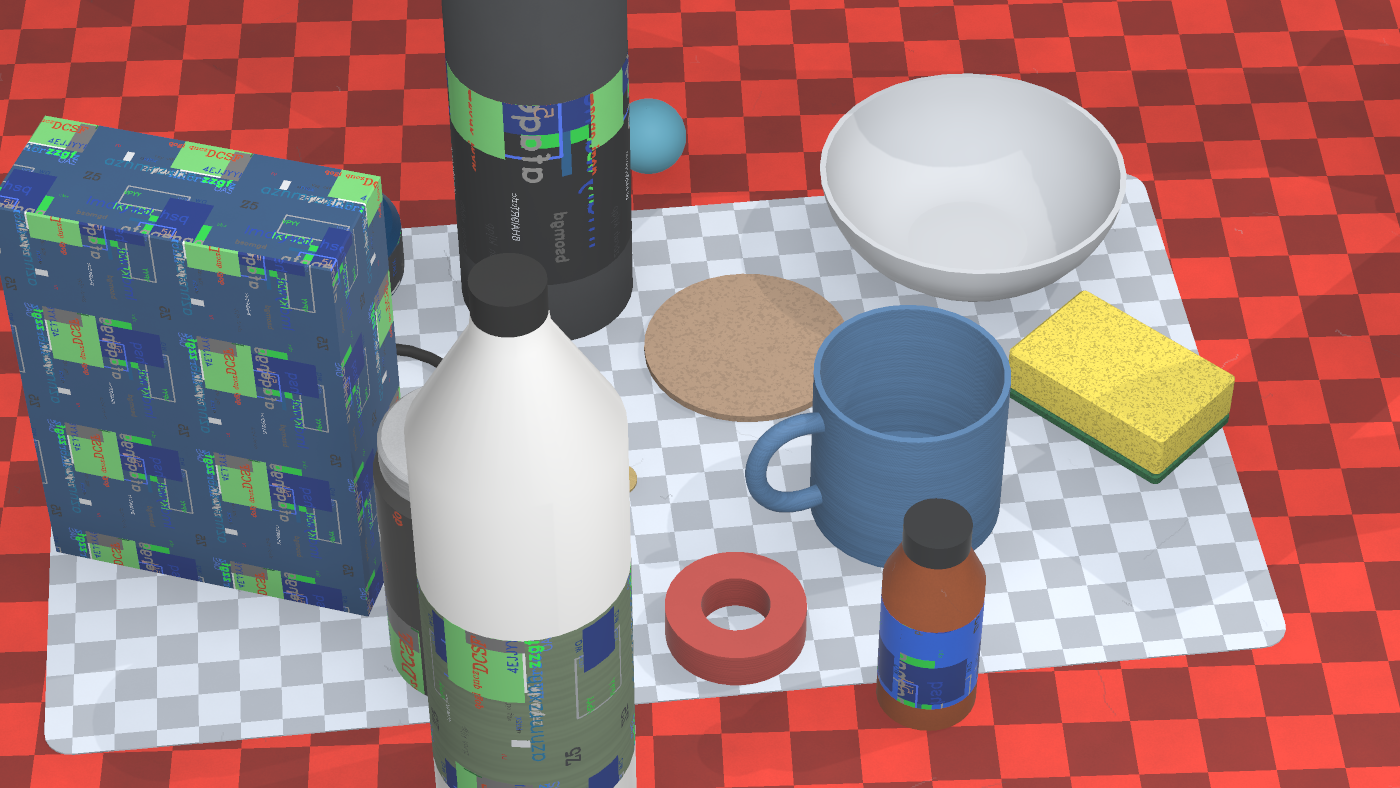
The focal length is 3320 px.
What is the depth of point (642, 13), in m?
1.863
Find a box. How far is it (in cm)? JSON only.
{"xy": [203, 357], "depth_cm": 144.6}
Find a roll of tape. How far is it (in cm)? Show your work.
Location: (735, 647)
Opposite edges: (665, 618), (806, 618)
Apparent size = 806 − 665 = 141 px
True size ≈ 6.4 cm
Distance = focal length × true size ÷ apparent size = 3320 × 6.4 ÷ 141 = 150.7 cm
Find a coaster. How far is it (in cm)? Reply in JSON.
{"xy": [739, 346], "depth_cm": 166.4}
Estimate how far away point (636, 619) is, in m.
1.539
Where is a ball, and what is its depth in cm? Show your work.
Location: (655, 136)
Opposite edges: (657, 99), (658, 172)
Apparent size = √((658 − 657)² + (172 − 99)²) = 73 px
True size ≈ 3.8 cm
Distance = focal length × true size ÷ apparent size = 3320 × 3.8 ÷ 73 = 172.8 cm
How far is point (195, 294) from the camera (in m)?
1.419
